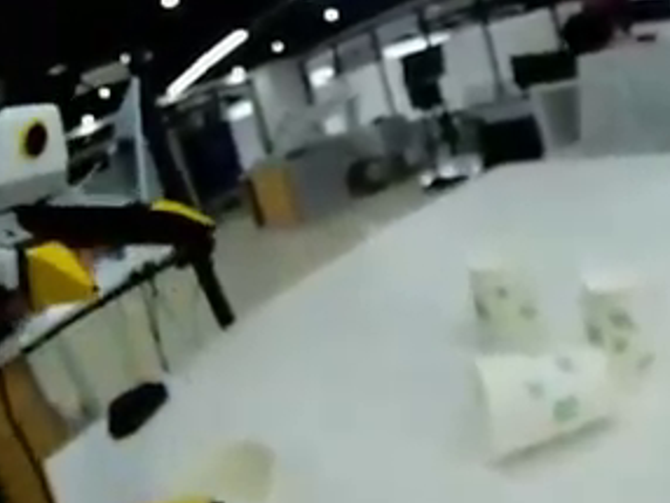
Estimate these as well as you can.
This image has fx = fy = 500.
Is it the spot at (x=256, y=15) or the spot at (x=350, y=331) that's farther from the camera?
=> spot at (x=256, y=15)
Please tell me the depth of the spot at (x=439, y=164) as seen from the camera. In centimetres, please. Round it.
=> 536
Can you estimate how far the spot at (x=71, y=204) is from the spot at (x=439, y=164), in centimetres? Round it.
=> 529
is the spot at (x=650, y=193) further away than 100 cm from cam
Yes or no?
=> No.
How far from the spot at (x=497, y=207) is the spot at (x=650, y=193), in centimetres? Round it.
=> 28
